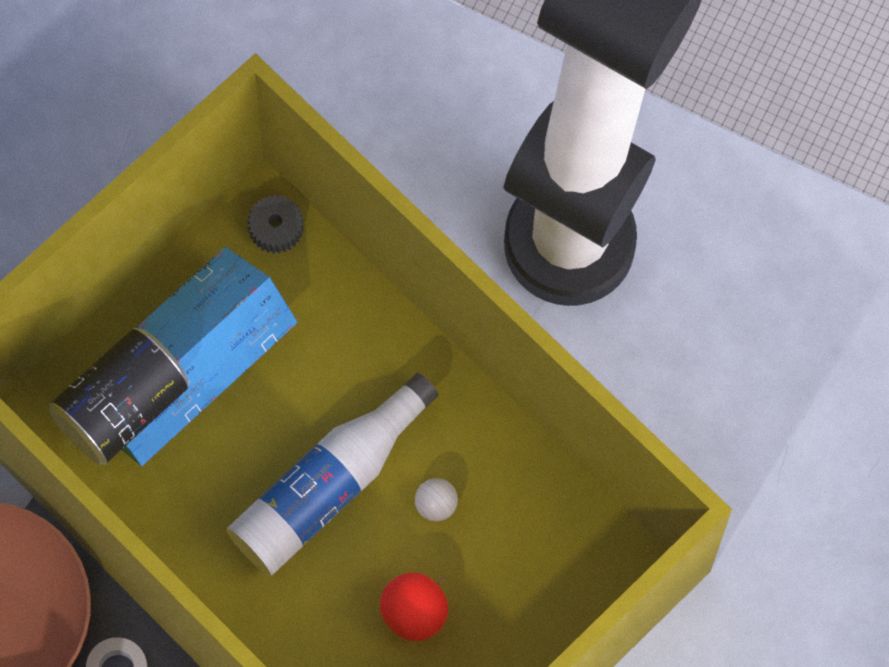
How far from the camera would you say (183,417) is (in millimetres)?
3278

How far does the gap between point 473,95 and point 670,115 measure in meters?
0.192

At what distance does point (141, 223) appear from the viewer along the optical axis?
327.3cm

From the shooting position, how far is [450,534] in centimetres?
329.6

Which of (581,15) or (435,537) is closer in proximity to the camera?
(581,15)

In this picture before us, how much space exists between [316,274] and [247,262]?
99 mm

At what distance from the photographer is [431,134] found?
342.3 cm

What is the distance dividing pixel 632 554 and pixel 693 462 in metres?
0.107

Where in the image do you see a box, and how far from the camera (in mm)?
(212, 338), 3260 mm

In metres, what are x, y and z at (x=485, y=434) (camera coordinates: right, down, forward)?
(0.039, 0.095, 3.326)

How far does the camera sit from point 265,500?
3.249 metres

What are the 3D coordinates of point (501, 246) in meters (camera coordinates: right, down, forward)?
(0.054, -0.083, 3.388)

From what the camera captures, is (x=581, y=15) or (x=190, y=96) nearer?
(x=581, y=15)

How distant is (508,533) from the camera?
10.817 feet

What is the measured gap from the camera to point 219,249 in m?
3.380

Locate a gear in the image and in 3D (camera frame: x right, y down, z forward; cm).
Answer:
(271, 214), at (-16.4, -11.3, 337.1)

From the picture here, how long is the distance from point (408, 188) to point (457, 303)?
206 millimetres

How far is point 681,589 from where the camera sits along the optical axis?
3222 mm
